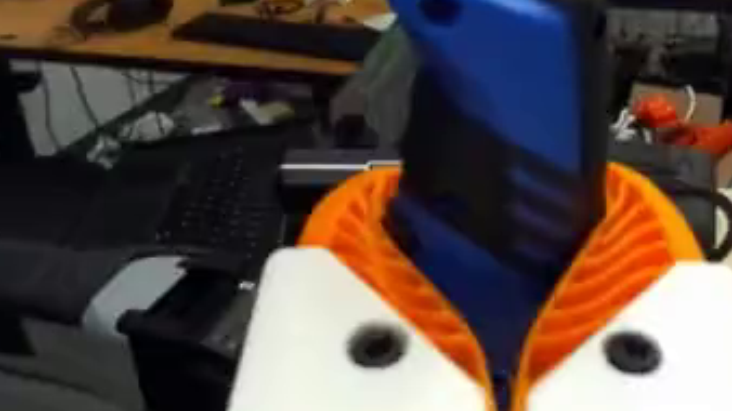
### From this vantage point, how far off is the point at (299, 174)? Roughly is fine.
That's 1 foot.

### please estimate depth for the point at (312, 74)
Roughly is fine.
That's 5 feet.

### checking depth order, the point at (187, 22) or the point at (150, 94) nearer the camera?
The point at (187, 22) is nearer.

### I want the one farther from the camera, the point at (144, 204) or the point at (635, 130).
the point at (635, 130)

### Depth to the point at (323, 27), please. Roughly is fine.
5 feet.

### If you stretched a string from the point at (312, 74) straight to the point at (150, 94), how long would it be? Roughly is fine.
Straight line: 6 feet.

